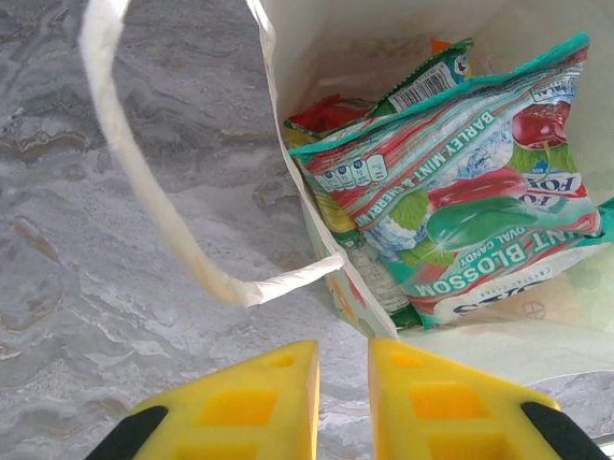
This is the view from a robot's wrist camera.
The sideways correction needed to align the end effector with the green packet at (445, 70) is 5.6 centimeters to the right.
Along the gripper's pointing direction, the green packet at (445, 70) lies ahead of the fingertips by 16.7 centimeters.
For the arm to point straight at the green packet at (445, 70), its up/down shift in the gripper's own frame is 3.8 centimeters up.
